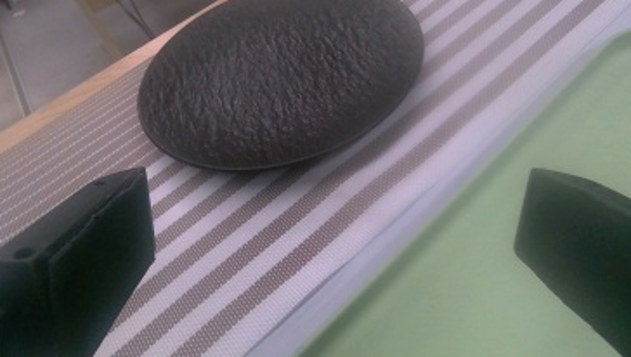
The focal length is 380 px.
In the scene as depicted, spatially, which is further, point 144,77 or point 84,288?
point 144,77

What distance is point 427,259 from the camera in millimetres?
182

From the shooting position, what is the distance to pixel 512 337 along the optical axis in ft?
0.520

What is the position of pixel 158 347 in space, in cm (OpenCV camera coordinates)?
(-7.7, 8.3, 18.0)

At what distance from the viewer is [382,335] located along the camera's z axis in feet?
0.545

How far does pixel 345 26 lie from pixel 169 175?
0.570 feet

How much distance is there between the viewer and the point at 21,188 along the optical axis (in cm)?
26.6

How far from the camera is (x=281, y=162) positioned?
210 millimetres

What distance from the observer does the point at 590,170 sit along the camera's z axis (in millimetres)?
197

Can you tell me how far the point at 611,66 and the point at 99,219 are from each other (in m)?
0.284

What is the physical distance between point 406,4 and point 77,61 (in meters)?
1.924

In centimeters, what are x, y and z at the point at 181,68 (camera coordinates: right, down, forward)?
(-10.8, -8.8, 29.2)

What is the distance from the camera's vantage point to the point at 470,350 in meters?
0.158

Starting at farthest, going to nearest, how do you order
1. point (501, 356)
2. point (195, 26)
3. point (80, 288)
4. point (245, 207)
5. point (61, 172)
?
point (195, 26) > point (61, 172) > point (245, 207) > point (501, 356) > point (80, 288)

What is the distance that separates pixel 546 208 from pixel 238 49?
0.900ft

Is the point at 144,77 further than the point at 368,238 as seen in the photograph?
Yes

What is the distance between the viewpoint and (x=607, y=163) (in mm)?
198

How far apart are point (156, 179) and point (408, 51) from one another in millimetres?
188

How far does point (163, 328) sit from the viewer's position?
0.186 metres

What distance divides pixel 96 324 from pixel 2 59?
256.6 centimetres

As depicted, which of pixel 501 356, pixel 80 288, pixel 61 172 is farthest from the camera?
pixel 61 172

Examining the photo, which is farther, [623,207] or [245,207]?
[245,207]

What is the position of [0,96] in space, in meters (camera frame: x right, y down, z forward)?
(-1.502, -0.394, 1.683)
